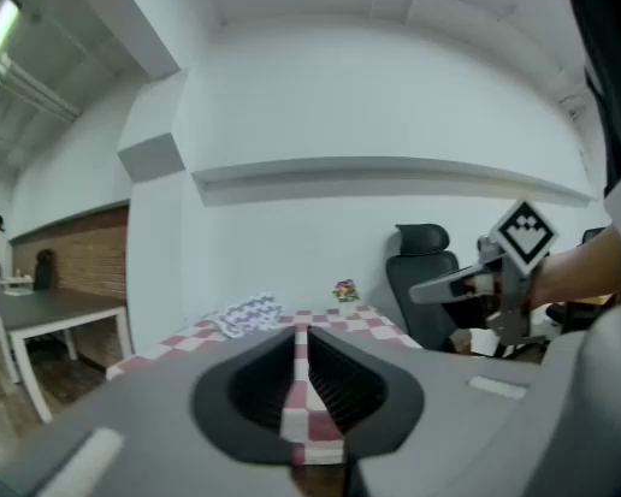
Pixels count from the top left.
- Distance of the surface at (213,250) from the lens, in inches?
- 36.4 in
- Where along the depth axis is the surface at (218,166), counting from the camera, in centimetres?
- 78.5 cm
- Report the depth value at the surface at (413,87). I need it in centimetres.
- 83.0 cm
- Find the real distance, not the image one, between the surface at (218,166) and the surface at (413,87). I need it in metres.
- 1.294 m
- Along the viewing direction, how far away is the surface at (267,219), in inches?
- 36.9 in
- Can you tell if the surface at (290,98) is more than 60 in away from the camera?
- No
